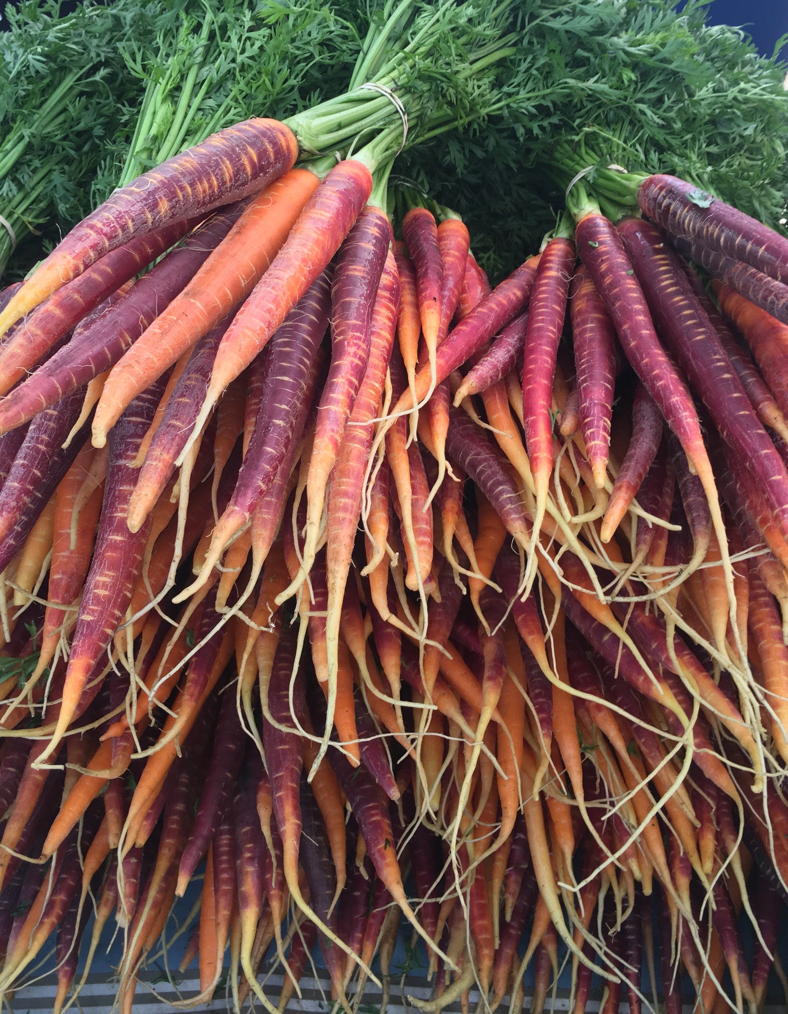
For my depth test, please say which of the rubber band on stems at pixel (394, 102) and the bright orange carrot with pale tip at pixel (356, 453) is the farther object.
rubber band on stems
